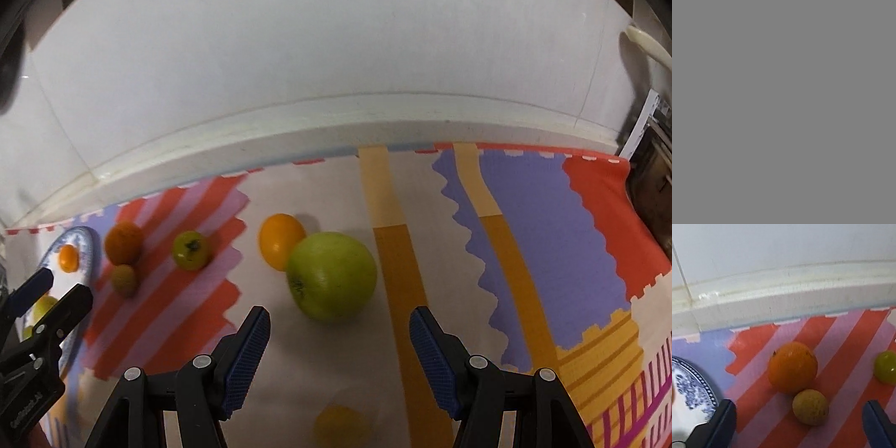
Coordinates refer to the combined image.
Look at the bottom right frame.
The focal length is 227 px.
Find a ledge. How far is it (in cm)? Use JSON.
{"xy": [801, 286], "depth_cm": 21.2}
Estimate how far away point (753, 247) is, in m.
0.184
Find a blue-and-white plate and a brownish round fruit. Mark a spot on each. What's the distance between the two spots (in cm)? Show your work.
Blue-and-white plate: pixel (691, 389), depth ≈ 17.3 cm
Brownish round fruit: pixel (810, 407), depth ≈ 15.2 cm
Difference across the image ≈ 9.8 cm
Depth difference = 17.3 − 15.2 = 2.1 cm
Total distance = √(difference across the image² + depth difference²) = √(9.8² + 2.1²) = 10.0 cm
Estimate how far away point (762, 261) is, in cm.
19.5
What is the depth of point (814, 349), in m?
0.209
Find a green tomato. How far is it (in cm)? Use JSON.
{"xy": [889, 366], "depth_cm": 16.8}
